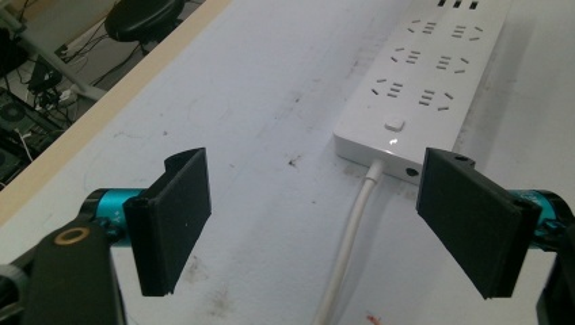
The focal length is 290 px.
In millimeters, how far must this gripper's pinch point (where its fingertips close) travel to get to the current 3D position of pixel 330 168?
136

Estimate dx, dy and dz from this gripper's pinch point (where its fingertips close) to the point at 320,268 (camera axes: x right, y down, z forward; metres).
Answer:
(0.013, 0.066, 0.087)

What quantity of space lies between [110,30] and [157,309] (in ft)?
4.186

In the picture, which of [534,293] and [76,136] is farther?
[76,136]

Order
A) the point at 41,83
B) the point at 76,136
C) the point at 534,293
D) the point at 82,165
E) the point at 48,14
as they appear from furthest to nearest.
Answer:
the point at 41,83
the point at 48,14
the point at 76,136
the point at 82,165
the point at 534,293

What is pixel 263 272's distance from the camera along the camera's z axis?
206 millimetres

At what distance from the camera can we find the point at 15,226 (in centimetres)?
29.2

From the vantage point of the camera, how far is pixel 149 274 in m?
0.074

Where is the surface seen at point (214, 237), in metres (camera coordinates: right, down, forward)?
(-0.056, 0.060, 0.231)

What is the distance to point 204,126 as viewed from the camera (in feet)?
1.022

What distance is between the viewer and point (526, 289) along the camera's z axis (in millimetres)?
167

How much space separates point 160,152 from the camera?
0.304 meters

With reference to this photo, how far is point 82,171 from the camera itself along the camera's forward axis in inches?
12.38

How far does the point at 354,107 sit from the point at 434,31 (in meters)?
0.114

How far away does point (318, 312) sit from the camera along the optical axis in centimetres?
18.0

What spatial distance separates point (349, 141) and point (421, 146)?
5.0 cm

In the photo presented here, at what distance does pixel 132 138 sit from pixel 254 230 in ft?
0.639

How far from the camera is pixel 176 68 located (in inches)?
15.23

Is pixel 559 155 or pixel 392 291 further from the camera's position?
pixel 559 155

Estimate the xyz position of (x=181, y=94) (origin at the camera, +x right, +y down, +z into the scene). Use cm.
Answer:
(-12.7, -8.2, 35.3)

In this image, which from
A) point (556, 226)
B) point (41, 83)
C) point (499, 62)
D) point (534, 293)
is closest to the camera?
point (556, 226)

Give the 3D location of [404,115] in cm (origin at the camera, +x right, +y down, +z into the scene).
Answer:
(9.0, -3.5, 22.3)

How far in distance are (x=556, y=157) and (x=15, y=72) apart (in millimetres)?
3222

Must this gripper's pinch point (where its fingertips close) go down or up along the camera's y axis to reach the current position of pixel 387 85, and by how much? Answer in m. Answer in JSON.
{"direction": "up", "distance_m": 0.070}

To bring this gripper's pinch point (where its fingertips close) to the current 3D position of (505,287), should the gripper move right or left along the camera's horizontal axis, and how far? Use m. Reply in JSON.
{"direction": "right", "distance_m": 0.043}

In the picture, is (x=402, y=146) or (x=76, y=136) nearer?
(x=402, y=146)

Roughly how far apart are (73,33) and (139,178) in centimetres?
207.7
